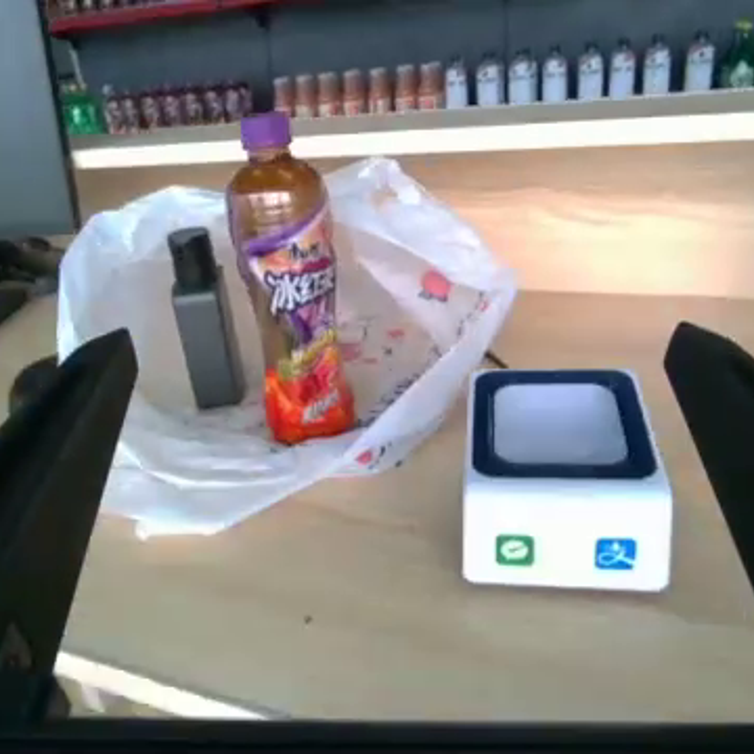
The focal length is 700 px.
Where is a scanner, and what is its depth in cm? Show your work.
Pixel: (564, 499)
Edges: (464, 475), (669, 481)
Span in the image = sqrt((669 - 464)^2 + (481 - 475)^2) = 205 px
Real span ≈ 9.5 cm
Distance = focal length * real span / span in the image = 700 * 9.5 / 205 = 32.4 cm
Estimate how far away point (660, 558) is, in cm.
33.0
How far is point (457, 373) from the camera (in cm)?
46.8
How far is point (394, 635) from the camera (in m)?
0.34
